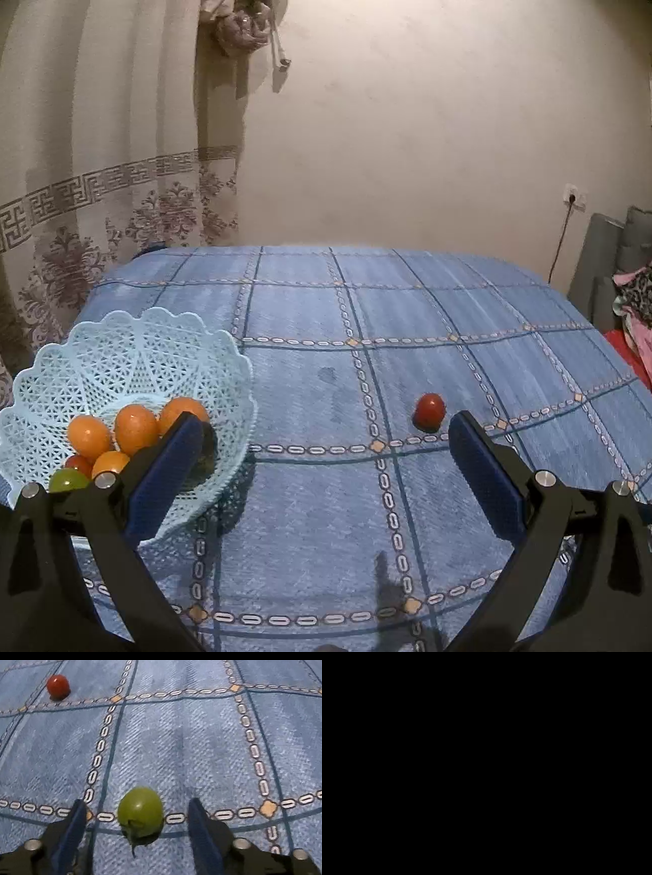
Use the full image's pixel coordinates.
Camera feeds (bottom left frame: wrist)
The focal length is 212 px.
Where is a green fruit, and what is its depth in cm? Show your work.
Pixel: (140, 812)
Edge pixels: (120, 826), (162, 803)
Size in pixels = √((162 − 120)² + (826 − 803)²) = 48 px
Physical size ≈ 2.8 cm
Depth = focal length × physical size ÷ size in pixels = 212 × 2.8 ÷ 48 = 12.4 cm
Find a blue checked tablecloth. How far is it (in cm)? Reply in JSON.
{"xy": [173, 734], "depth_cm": 17.6}
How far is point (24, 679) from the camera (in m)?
0.299
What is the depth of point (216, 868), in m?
0.068
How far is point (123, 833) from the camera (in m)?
0.129
